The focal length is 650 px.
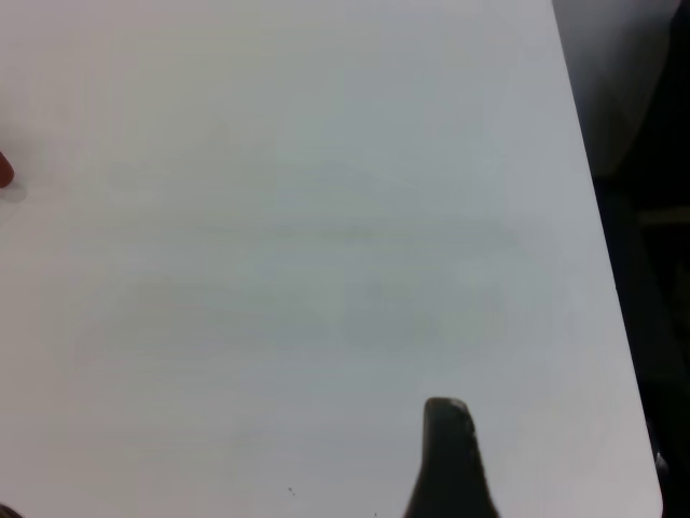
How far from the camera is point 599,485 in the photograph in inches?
17.99

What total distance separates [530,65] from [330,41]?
0.200 metres

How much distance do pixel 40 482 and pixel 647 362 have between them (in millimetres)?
587

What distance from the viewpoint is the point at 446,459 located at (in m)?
0.101

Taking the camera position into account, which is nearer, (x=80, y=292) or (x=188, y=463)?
(x=188, y=463)

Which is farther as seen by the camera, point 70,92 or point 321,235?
point 70,92

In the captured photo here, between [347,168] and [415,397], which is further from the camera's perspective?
[347,168]

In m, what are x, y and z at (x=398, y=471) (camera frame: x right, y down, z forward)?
(0.041, 0.144, 0.458)

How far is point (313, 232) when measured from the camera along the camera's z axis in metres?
0.551

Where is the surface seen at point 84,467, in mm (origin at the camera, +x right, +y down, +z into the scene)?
(-175, 140, 454)

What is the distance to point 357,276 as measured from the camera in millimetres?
532

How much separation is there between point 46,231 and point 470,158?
0.369m

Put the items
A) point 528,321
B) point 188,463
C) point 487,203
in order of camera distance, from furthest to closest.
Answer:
point 487,203 → point 528,321 → point 188,463

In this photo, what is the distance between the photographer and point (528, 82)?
0.640 m

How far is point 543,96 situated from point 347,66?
0.626ft

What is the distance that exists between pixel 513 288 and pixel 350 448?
7.26 inches

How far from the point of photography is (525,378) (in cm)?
49.3

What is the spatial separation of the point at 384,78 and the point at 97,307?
0.340 metres

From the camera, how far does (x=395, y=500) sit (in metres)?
0.449

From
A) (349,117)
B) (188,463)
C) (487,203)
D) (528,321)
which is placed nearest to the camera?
(188,463)

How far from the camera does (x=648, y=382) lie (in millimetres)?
692

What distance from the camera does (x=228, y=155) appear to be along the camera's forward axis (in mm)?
588

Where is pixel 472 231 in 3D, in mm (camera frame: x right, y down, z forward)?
(113, -28, 556)
